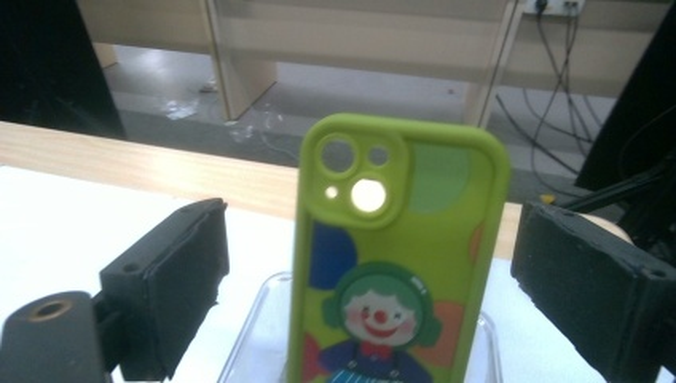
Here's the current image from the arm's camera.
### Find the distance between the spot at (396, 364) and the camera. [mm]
Around 148 mm

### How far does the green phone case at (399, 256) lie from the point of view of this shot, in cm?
Around 13.6 cm

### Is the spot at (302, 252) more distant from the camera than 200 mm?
No

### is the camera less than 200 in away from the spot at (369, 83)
Yes

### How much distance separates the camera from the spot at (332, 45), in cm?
Around 141.4 cm

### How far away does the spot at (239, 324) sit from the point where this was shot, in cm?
Around 21.8 cm

